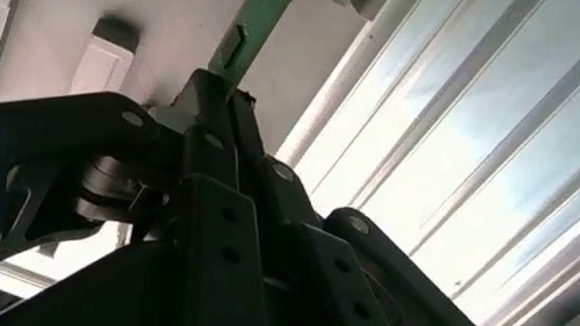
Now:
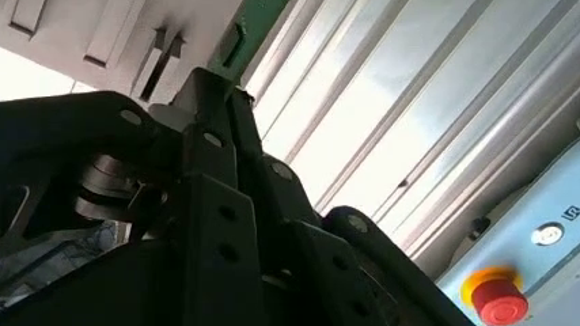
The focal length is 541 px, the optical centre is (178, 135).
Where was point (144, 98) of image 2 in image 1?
hidden
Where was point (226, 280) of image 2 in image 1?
on the gripper
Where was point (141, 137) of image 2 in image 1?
on the gripper
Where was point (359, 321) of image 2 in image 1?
on the gripper
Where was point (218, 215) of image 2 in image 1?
on the gripper
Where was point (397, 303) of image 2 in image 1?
on the gripper
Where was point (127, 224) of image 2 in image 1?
on the gripper
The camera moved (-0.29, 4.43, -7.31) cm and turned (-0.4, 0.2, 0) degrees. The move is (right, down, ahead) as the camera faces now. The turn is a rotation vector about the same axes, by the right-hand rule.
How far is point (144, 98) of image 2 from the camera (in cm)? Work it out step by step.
Same point in image 1: hidden, so can't triangulate
Depth by eye ≈ 29.4 cm
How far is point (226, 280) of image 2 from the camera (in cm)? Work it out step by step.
Same point in image 1: it moves with the camera, so can't triangulate
Depth by eye ≈ 7.9 cm
